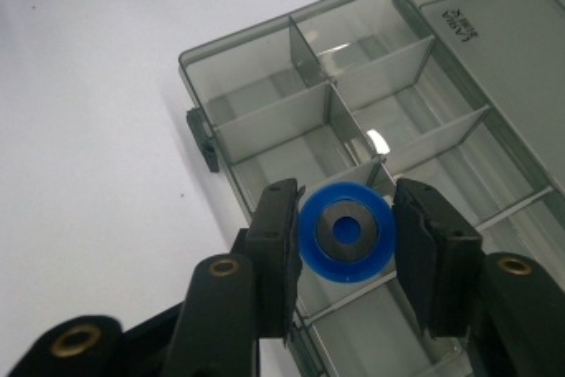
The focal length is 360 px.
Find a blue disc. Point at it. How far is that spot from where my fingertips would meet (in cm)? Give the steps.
Where the fingertips would meet: at (343, 206), depth: about 11.2 cm
Blue disc: at (337, 272), depth: about 8.6 cm
Ahead = object depth - fingertip depth = 8.6 - 11.2 = -2.6 cm
Right of the fingertips: about -0.3 cm
Down from the fingertips: about 1.4 cm
Straight-line distance = sqrt(ahead^2 + right^2 + down^2) = sqrt((-2.6)^2 + (-0.3)^2 + 1.4^2) = 3.0 cm
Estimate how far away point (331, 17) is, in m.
0.209
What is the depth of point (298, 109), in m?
0.189
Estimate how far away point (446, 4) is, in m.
0.232
